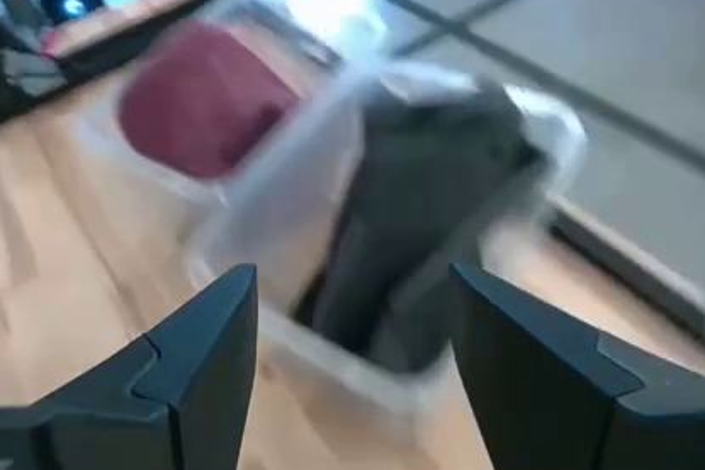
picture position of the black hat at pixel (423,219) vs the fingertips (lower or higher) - Higher
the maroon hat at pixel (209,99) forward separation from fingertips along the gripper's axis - 40.4 cm
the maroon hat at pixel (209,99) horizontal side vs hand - Left
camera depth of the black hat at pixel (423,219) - 33.1 cm
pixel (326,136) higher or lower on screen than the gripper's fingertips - Higher
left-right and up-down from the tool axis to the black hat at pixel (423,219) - Right: 5.6 cm; down: 7.0 cm
